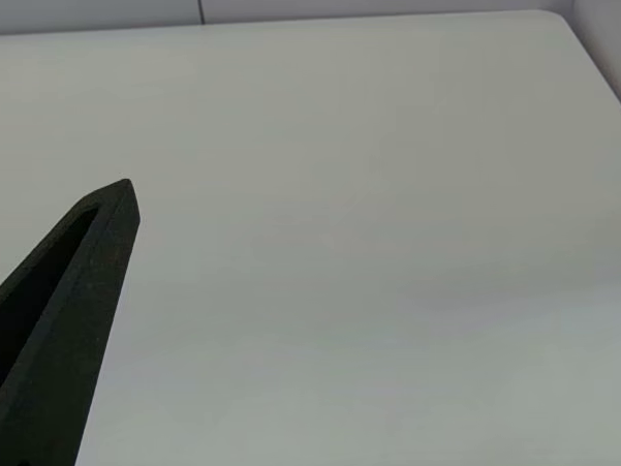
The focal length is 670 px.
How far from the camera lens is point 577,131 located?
49.8 cm

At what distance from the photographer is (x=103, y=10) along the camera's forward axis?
67.2cm

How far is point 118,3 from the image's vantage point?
0.667 metres

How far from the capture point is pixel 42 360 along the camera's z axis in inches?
3.43

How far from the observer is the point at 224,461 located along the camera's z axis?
1.013 feet

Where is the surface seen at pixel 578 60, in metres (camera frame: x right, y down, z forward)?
(0.240, -0.154, 0.586)

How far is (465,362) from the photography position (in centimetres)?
34.1

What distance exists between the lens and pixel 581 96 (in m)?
0.538

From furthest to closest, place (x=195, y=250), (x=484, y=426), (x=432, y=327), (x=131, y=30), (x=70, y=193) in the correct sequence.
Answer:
1. (x=131, y=30)
2. (x=70, y=193)
3. (x=195, y=250)
4. (x=432, y=327)
5. (x=484, y=426)

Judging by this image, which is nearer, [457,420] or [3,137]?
[457,420]

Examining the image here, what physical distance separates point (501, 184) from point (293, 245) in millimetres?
150

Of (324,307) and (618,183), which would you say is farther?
(618,183)

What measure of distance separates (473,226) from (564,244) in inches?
2.21

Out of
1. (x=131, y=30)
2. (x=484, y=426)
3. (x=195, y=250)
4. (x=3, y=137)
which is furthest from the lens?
(x=131, y=30)

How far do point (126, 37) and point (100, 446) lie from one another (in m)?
0.490

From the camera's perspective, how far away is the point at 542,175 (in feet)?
1.501

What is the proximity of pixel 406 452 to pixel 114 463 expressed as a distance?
5.34 inches

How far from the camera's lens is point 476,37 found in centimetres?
63.4

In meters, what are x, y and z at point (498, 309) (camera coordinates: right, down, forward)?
(0.104, 0.042, 0.366)

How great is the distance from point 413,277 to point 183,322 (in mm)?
135

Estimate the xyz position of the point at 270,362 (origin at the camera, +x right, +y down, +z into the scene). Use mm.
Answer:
(-21, 68, 351)

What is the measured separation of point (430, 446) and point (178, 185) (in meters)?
0.267

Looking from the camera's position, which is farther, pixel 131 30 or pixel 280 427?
pixel 131 30
